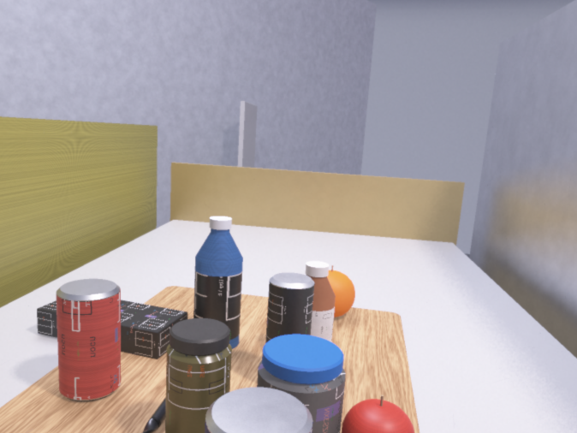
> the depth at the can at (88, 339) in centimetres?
50.4 cm
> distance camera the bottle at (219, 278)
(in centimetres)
64.3 cm
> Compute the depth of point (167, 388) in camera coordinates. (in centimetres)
43.9 cm
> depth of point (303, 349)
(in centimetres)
44.5 cm
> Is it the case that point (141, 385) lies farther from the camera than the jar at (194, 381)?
yes
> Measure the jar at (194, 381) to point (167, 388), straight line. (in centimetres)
3.6 cm
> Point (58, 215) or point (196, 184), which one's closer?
point (58, 215)
